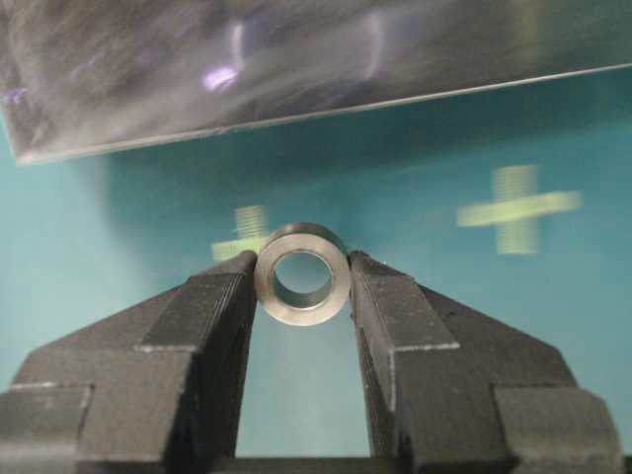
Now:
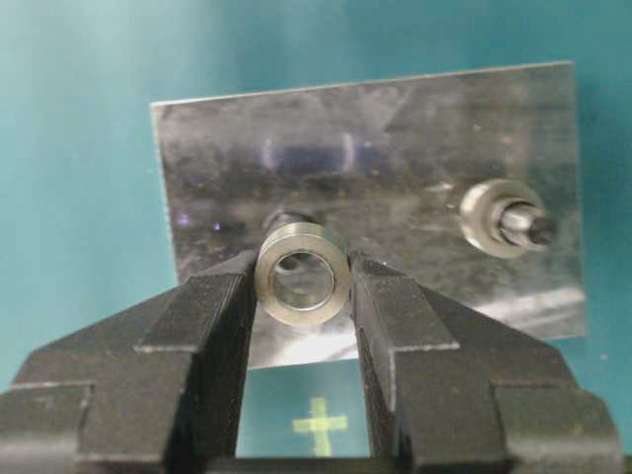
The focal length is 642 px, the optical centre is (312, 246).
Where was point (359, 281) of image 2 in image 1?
moved
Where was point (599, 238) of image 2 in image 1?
out of view
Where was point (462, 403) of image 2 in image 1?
on the gripper
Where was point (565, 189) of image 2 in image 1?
out of view
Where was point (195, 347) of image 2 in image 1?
on the gripper
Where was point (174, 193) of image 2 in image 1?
out of view
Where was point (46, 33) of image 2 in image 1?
out of view
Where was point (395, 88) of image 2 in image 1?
out of view
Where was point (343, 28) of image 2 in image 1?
out of view
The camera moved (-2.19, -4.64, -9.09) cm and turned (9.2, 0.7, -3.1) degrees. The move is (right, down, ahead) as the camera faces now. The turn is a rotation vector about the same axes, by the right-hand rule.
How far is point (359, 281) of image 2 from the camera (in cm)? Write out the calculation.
In image 1: it moved, so can't triangulate
Estimated depth ≈ 13.3 cm
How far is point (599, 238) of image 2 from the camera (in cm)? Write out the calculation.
In image 1: out of view, so can't triangulate
Estimated depth ≈ 25.9 cm
